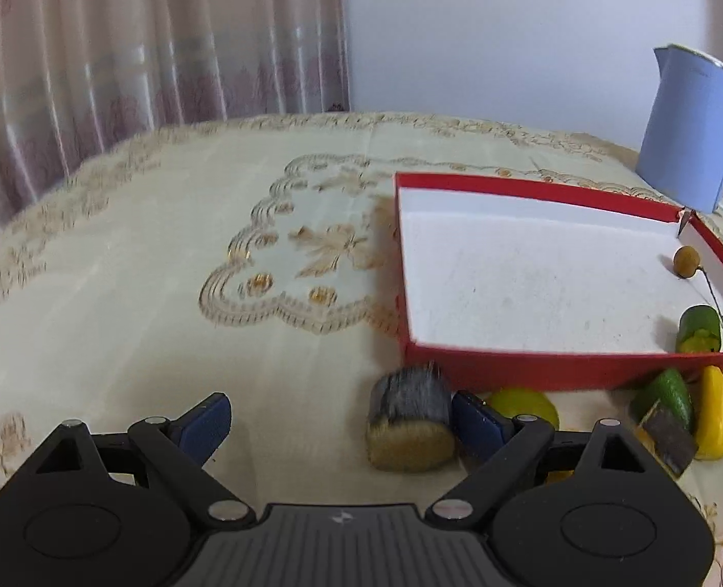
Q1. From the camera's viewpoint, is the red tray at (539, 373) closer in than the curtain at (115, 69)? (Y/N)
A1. Y

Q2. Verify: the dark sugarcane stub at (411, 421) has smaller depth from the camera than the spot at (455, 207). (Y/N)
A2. Y

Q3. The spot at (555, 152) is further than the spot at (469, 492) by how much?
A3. about 40.9 cm

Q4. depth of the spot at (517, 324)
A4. about 21.0 cm

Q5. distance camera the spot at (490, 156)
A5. about 43.7 cm

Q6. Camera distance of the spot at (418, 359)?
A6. about 15.9 cm

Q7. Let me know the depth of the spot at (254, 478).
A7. about 14.1 cm

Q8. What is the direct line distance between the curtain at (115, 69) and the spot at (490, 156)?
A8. about 77.6 cm

